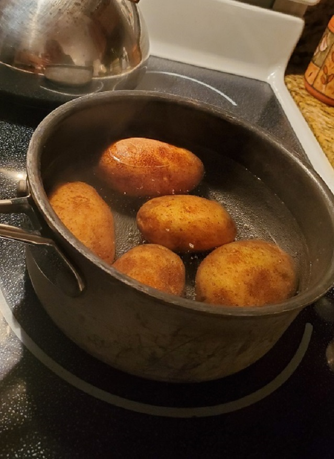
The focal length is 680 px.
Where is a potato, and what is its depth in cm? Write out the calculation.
Pixel: (149, 168)
Edges: (98, 164), (203, 172)
Size in pixels = √((203 − 98)² + (172 − 164)²) = 105 px
Actual size ≈ 10.0 cm
Distance = focal length × actual size / size in pixels = 680 × 10.0 / 105 = 64.8 cm
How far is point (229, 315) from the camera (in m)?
0.475
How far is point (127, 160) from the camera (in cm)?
64.1
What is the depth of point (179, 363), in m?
0.533
